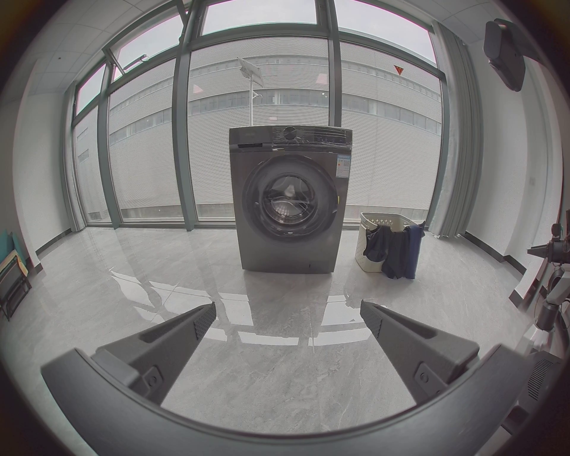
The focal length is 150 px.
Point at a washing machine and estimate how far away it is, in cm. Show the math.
Location: (289, 171)
Edge pixels: (233, 199), (346, 199)
Apparent size = 346 - 233 = 113 px
Actual size ≈ 57.4 cm
Depth = focal length · actual size / apparent size = 150 · 57.4 / 113 = 76.2 cm
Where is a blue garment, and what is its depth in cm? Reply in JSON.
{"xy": [416, 230], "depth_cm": 76.3}
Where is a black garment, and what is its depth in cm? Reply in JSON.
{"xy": [378, 236], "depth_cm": 77.6}
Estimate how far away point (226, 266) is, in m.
1.010
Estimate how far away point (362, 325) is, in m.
0.599
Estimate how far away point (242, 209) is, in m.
0.769
